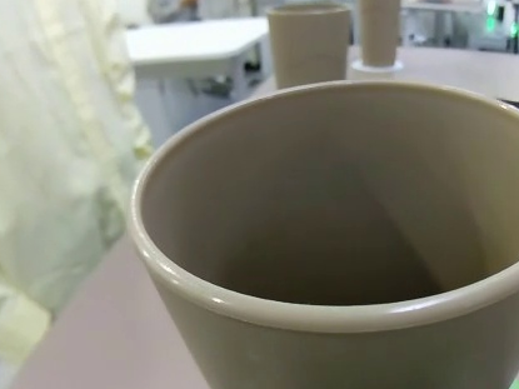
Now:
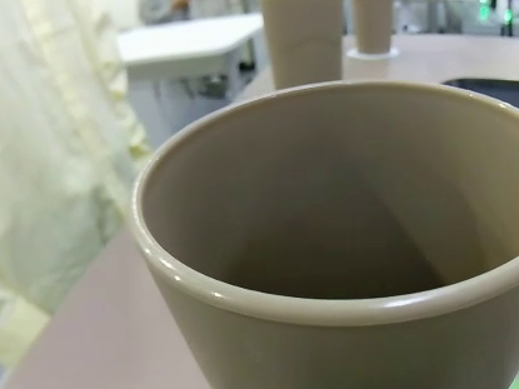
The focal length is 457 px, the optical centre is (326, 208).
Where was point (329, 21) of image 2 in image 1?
[335, 39]
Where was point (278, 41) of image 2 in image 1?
[284, 56]
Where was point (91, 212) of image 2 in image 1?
[94, 212]
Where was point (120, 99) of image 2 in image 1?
[127, 100]
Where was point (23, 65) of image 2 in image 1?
[32, 66]
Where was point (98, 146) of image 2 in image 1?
[103, 149]
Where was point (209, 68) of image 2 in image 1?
[215, 69]
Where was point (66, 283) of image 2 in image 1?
[68, 282]
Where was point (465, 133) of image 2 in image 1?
moved
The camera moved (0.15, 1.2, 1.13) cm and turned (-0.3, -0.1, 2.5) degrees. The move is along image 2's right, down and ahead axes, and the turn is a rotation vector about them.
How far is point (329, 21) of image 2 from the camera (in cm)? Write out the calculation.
Match in image 1: (335, 39)
Lens distortion: too large to triangulate
Depth: about 40.8 cm
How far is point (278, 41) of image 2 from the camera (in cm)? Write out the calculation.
Match in image 1: (284, 56)
Lens distortion: too large to triangulate
Depth: about 41.7 cm
